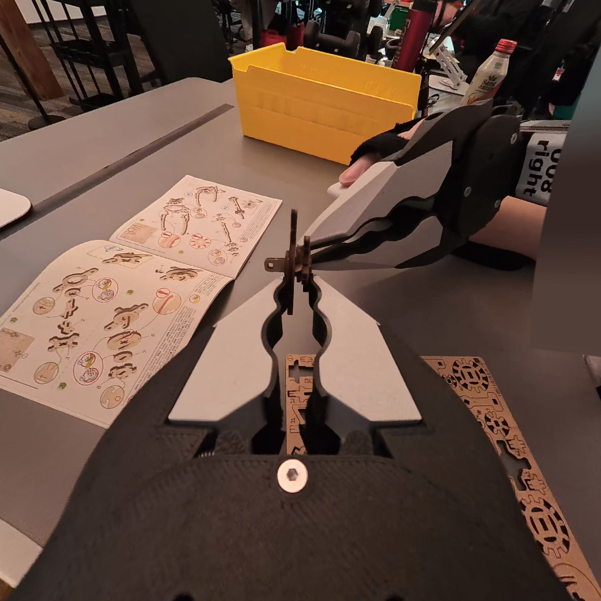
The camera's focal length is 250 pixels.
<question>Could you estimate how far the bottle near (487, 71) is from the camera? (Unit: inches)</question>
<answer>Approximately 23.7 inches</answer>
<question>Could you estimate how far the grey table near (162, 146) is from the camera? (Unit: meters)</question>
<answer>Approximately 0.400 meters</answer>
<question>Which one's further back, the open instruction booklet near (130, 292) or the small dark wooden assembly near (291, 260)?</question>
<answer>The open instruction booklet</answer>
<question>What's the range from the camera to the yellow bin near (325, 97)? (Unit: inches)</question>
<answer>Approximately 14.4 inches</answer>
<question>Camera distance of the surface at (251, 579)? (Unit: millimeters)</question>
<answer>Approximately 38 millimeters</answer>
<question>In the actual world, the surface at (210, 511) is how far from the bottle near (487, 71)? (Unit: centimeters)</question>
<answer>Approximately 92.9 centimeters</answer>
